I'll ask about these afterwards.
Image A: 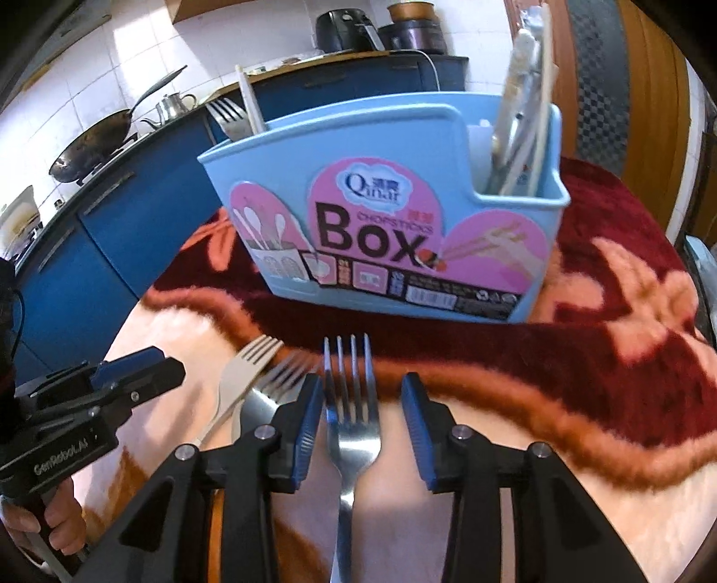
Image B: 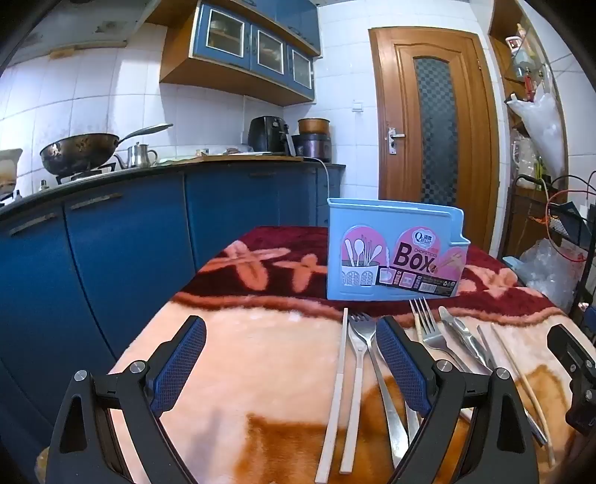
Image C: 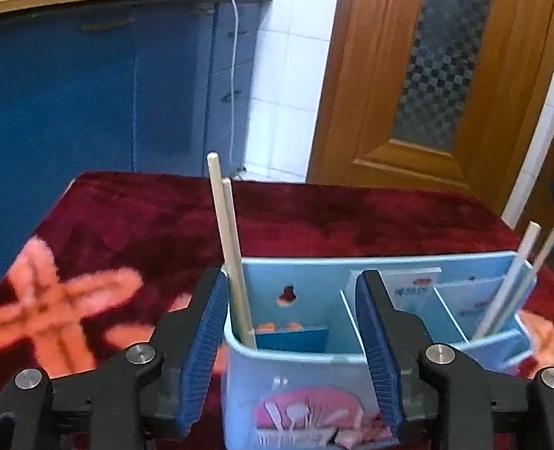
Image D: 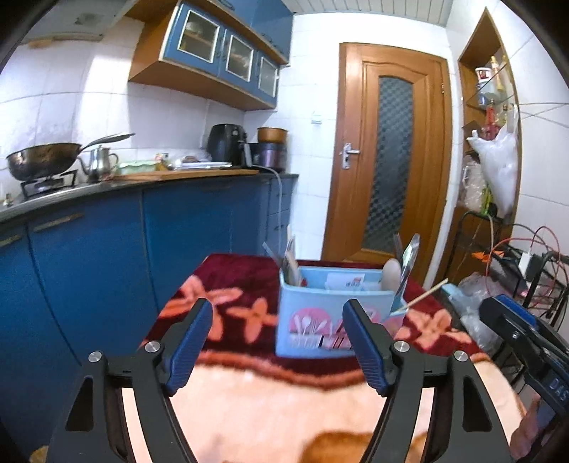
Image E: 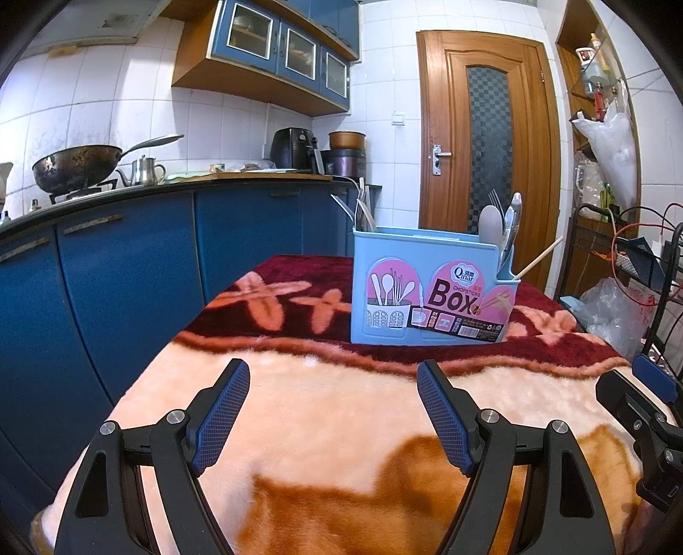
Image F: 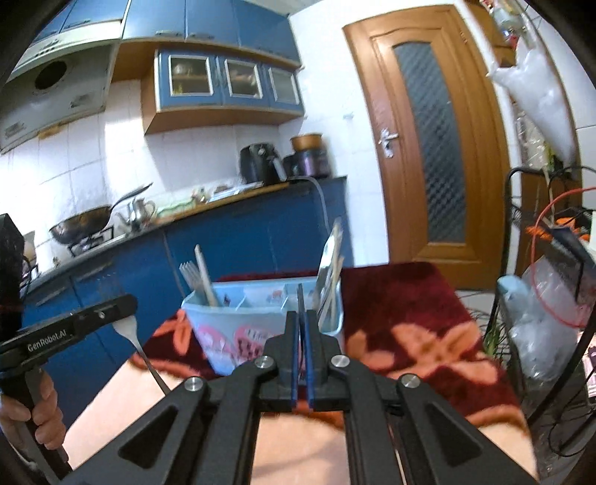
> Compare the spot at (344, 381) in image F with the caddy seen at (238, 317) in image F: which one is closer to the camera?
spot at (344, 381) in image F
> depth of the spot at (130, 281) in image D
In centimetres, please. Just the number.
57.8
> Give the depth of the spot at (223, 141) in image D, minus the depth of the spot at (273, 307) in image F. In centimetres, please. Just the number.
85.3
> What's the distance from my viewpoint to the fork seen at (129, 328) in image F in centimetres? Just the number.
14.6
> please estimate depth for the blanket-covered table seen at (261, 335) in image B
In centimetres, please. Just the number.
20.8
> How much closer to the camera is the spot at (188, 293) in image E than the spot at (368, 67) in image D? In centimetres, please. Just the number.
43.6
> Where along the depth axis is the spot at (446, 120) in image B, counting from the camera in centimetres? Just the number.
104.0
